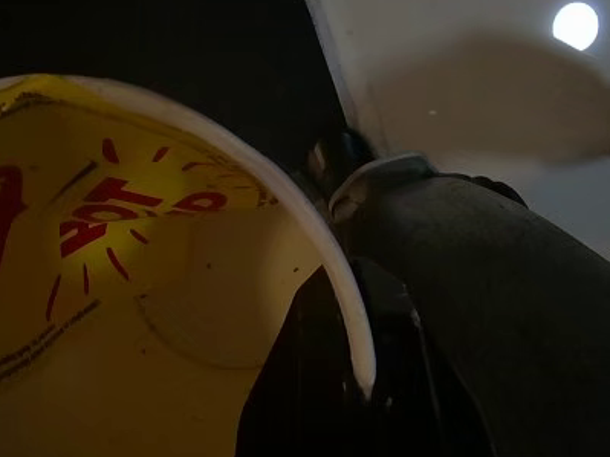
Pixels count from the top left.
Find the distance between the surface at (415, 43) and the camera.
about 57.4 centimetres
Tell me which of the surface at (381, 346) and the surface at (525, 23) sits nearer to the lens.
the surface at (381, 346)
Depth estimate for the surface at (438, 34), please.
about 57.2 centimetres
